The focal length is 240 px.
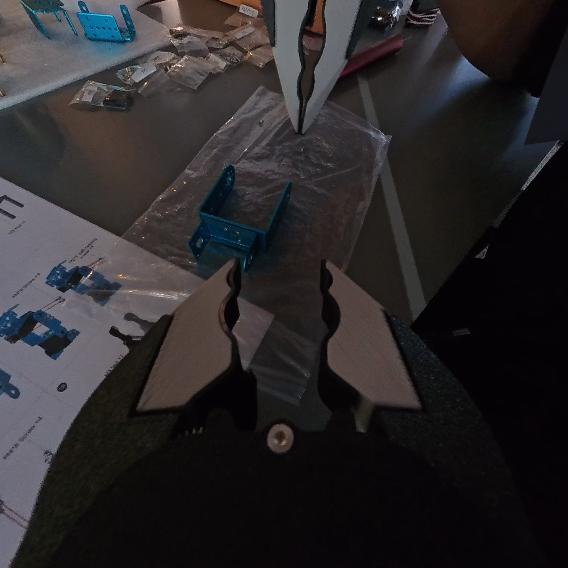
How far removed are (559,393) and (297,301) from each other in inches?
6.38

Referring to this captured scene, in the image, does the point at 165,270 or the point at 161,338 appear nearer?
the point at 161,338

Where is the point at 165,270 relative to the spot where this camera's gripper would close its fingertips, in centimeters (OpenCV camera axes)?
(-9.1, 0.4, 3.0)

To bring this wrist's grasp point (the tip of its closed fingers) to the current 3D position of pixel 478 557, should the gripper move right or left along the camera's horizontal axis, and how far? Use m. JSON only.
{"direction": "right", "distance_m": 0.031}

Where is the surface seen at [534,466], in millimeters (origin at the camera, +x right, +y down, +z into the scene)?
(144, 105, 137)

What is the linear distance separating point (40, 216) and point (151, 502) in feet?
0.823

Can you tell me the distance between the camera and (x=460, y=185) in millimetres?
244

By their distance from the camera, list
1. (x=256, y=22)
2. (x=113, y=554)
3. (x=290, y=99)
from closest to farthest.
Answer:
(x=113, y=554), (x=290, y=99), (x=256, y=22)

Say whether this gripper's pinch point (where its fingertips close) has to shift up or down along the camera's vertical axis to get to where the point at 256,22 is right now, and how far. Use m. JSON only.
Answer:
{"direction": "up", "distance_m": 0.383}

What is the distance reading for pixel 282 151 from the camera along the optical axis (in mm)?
249

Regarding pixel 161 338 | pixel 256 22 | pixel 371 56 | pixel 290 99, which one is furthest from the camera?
pixel 256 22

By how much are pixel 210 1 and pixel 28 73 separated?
307 millimetres

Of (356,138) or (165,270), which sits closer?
(165,270)

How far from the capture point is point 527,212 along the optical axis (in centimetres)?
20.1

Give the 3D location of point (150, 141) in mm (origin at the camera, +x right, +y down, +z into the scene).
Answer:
(-136, -145, 242)

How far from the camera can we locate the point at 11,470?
0.412 ft

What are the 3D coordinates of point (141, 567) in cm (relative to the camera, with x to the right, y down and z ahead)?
(-2.2, 4.3, 3.6)

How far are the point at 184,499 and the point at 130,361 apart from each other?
45 millimetres

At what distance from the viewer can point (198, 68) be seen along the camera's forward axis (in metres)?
0.296

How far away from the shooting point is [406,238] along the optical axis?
21.1cm

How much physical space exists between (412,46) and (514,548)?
21.74 inches

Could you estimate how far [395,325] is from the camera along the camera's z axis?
8.7 cm

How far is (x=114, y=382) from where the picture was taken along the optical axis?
6.7 centimetres

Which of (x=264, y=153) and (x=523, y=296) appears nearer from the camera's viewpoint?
(x=523, y=296)

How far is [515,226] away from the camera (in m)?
0.204

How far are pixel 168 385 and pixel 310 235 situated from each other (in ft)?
0.543

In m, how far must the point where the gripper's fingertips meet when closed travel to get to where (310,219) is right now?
0.078
